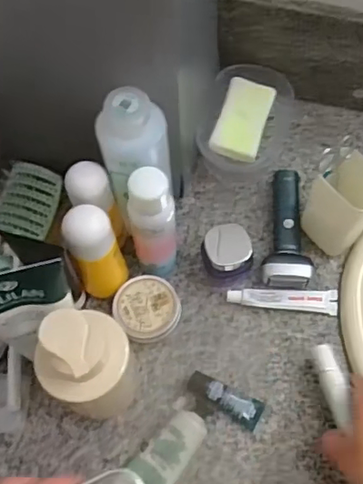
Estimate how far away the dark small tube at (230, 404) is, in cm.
57.3
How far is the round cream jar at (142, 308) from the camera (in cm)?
59.6
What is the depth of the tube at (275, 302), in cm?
62.4
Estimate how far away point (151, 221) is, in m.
0.544
